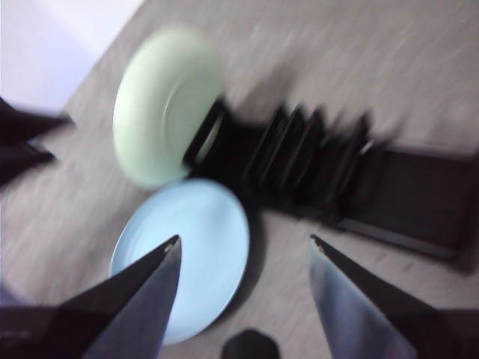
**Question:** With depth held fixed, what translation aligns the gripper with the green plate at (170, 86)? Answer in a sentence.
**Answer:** To face the green plate at (170, 86) head-on, the hand should translate 76 millimetres to the left and 35 millimetres up.

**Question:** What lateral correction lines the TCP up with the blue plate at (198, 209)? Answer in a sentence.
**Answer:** In the left-right direction, the blue plate at (198, 209) is displaced from the claw by 62 millimetres to the left.

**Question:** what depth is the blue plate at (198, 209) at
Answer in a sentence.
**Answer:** In this image, the depth of the blue plate at (198, 209) is roughly 455 millimetres.

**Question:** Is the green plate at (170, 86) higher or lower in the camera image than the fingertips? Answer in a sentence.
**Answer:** The green plate at (170, 86) is higher in the camera image.

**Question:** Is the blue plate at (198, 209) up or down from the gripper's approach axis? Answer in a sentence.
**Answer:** In the gripper's own frame, pointing straight at the blue plate at (198, 209) requires the gripper to move down.

